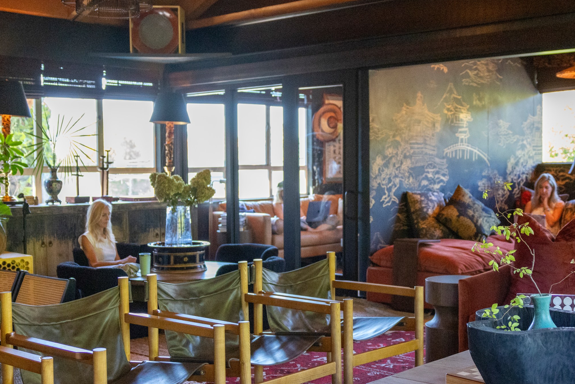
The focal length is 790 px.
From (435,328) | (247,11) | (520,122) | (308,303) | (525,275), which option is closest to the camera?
(525,275)

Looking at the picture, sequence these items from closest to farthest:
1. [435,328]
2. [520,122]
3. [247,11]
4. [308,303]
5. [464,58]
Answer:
[308,303], [435,328], [464,58], [247,11], [520,122]

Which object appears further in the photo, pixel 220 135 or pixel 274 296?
pixel 220 135

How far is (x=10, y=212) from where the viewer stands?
7930 millimetres

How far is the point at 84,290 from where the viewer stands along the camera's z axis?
5682mm

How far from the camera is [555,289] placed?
436 centimetres

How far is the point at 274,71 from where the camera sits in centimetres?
843

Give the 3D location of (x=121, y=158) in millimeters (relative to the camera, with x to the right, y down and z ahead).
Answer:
(-2011, -404, 9844)

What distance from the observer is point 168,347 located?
397cm

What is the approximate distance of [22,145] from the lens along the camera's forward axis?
873 cm

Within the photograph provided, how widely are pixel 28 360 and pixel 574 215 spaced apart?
617 centimetres

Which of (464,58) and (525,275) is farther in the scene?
(464,58)

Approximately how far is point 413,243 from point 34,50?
4.74 meters

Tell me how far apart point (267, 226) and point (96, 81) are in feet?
8.63

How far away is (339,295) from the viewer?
843 cm

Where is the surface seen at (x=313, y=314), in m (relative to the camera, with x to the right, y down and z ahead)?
(0.16, 0.72, 4.62)

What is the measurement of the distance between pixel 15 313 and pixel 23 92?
5.69 m

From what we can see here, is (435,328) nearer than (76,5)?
Yes

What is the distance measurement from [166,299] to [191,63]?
5.99m

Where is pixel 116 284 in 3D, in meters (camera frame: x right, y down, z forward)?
(-1.16, 0.63, 5.48)

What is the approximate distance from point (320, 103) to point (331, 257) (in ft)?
12.2

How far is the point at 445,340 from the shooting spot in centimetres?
467

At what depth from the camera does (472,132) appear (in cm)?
954
